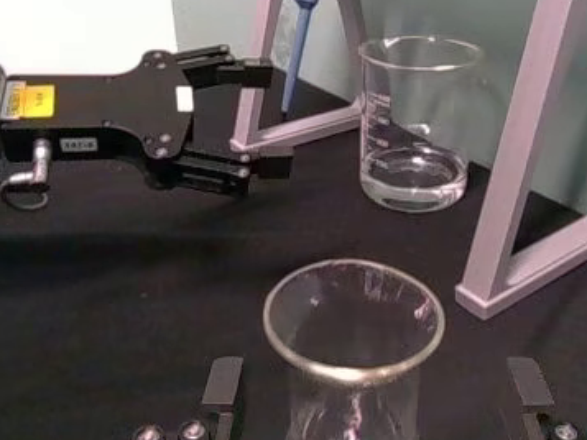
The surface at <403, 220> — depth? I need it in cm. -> 48.7cm.
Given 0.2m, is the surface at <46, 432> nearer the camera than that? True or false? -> False
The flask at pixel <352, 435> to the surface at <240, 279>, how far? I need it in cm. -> Looks like 27.0cm.
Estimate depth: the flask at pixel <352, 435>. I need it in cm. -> About 16.2cm.
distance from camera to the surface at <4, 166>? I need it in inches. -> The surface at <4, 166> sits about 14.1in away.
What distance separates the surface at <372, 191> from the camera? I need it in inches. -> It's about 20.0in away.
